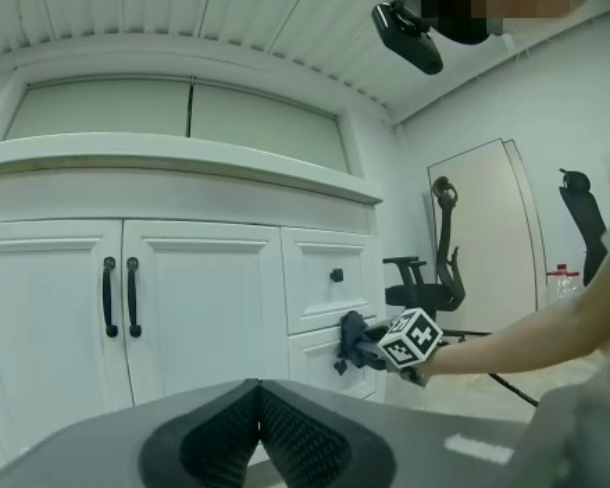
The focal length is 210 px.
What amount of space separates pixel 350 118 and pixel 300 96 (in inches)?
24.34

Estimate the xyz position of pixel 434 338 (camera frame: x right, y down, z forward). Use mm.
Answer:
(225, 148, 319)

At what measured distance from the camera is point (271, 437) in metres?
0.077

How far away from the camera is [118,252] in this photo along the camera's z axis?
0.762 ft

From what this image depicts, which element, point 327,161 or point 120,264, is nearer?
point 120,264

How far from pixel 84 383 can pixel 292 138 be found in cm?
227.8

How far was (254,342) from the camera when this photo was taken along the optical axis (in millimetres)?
334

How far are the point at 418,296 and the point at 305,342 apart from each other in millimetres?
1325

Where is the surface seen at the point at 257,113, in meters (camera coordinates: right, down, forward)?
(-0.399, -1.284, 1.888)

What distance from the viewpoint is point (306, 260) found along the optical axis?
43.8 cm

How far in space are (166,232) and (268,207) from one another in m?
0.200

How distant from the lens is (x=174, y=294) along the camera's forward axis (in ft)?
0.894

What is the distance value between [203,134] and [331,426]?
1.958 metres

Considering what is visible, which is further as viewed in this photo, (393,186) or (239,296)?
(393,186)

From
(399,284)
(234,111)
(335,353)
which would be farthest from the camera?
(399,284)

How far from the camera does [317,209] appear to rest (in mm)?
488

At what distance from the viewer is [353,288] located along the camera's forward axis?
1.659ft

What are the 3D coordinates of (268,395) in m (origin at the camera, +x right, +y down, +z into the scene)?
(-0.015, 0.073, 0.085)

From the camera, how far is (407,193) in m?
2.669

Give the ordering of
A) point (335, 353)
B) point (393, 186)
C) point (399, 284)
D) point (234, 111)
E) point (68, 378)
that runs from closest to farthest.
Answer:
point (68, 378) → point (335, 353) → point (234, 111) → point (399, 284) → point (393, 186)

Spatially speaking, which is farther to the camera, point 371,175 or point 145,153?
point 371,175

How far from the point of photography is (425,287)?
1.454 m

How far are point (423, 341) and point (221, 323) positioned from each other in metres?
0.336
